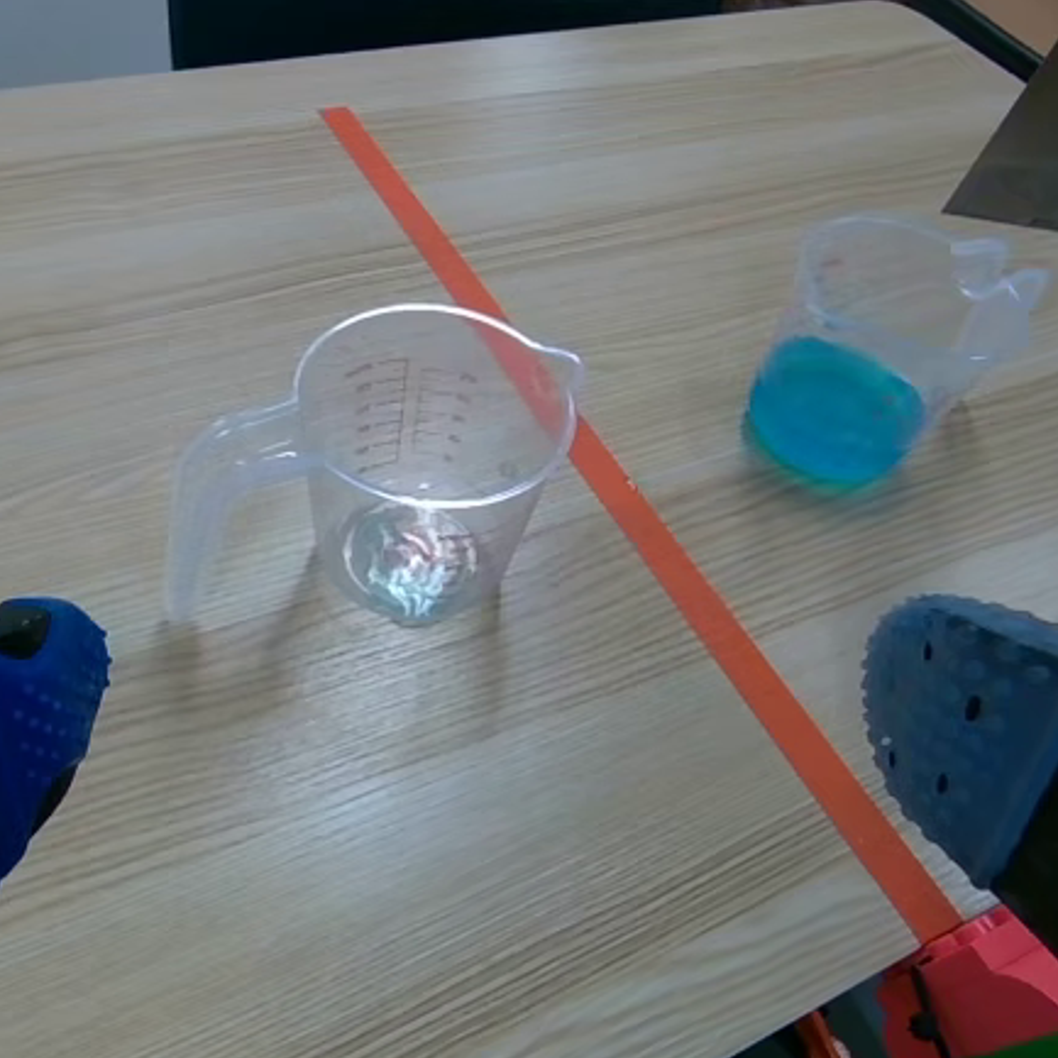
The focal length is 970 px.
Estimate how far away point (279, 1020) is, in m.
0.285
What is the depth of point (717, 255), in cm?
53.6
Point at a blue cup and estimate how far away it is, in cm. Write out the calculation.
Position in the image: (868, 362)
Edges: (848, 484), (936, 230)
Size in the image = √((936 − 848)² + (484 − 230)²) = 269 px
Actual size ≈ 11.3 cm
Distance from the camera = focal length × actual size / size in the image = 970 × 11.3 / 269 = 40.7 cm
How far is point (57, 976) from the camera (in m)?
0.285
